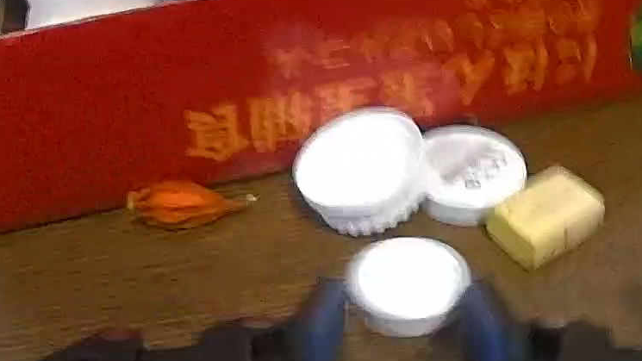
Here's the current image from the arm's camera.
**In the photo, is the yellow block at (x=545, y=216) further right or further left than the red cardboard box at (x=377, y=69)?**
Right.

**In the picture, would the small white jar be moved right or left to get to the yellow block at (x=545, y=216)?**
Right.

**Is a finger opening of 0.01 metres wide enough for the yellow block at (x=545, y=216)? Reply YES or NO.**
NO.

